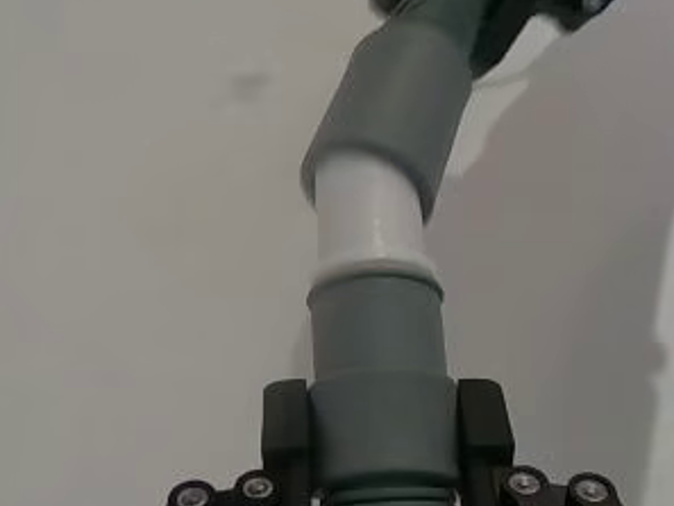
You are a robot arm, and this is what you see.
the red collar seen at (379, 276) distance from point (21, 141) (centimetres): Can't see any red collar
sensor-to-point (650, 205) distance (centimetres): 33.8
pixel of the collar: (371, 216)
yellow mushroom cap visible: NO
